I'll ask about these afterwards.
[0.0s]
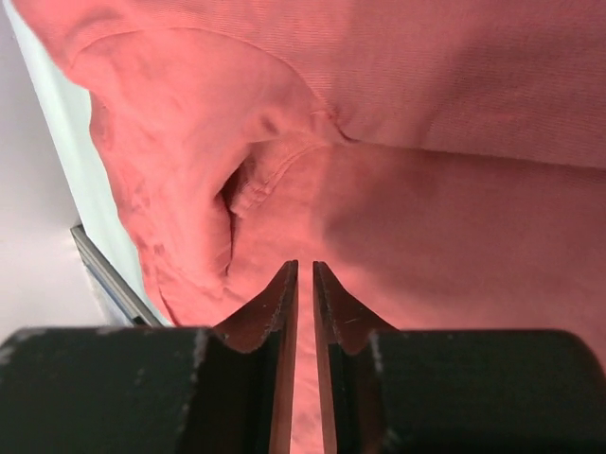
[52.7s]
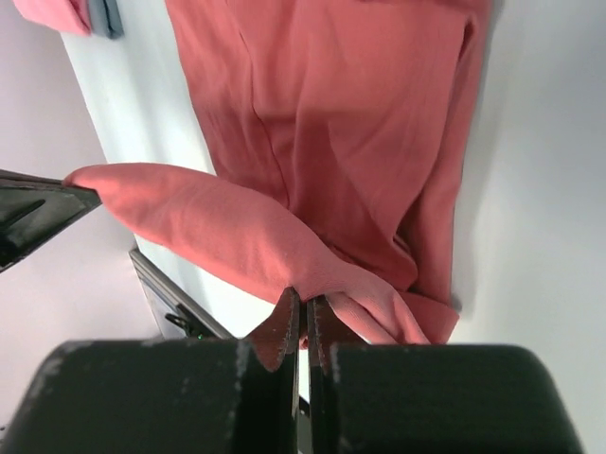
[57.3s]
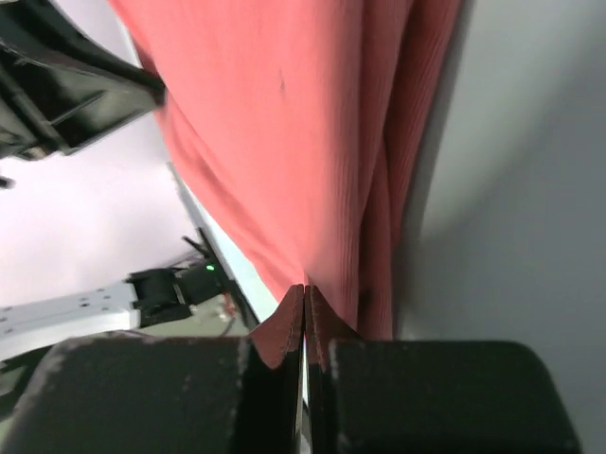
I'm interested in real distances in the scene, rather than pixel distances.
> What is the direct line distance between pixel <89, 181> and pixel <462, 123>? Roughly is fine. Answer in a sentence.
The actual distance between pixel <89, 181> and pixel <462, 123> is close to 83 cm.
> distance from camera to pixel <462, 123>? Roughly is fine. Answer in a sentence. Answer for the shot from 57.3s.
Pixel <462, 123> sits 10 cm from the camera.
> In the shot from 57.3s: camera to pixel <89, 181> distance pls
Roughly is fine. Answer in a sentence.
The z-distance from the camera to pixel <89, 181> is 77 cm.
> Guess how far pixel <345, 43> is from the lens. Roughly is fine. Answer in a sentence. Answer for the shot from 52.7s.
The distance from the camera to pixel <345, 43> is 20 cm.
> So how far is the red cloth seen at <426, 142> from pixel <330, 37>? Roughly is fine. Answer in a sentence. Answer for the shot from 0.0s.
Between the red cloth seen at <426, 142> and pixel <330, 37>, the distance is 4 cm.
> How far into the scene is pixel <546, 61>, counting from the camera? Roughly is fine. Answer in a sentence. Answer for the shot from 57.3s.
Pixel <546, 61> is at a depth of 7 cm.
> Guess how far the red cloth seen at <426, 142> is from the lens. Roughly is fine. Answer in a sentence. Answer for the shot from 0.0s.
The distance between the lens and the red cloth seen at <426, 142> is 11 cm.
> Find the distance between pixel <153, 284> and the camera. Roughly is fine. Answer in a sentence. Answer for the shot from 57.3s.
In camera coordinates, pixel <153, 284> has a depth of 59 cm.
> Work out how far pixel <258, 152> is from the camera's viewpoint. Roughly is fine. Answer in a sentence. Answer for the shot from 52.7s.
In camera coordinates, pixel <258, 152> has a depth of 31 cm.
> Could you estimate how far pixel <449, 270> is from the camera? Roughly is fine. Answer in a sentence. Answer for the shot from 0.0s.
Along the camera's viewing axis, pixel <449, 270> is 13 cm out.
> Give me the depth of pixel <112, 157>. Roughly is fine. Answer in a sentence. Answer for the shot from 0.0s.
Pixel <112, 157> appears at a camera distance of 27 cm.
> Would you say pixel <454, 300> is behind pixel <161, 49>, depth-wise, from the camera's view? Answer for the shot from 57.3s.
No
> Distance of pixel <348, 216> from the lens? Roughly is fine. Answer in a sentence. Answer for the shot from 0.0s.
The distance from the camera to pixel <348, 216> is 15 cm.
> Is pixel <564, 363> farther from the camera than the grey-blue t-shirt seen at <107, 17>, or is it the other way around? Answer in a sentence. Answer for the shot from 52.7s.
Of the two, pixel <564, 363> and the grey-blue t-shirt seen at <107, 17>, the farther is the grey-blue t-shirt seen at <107, 17>.
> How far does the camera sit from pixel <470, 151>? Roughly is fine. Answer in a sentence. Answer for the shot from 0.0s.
The estimated depth of pixel <470, 151> from the camera is 10 cm.
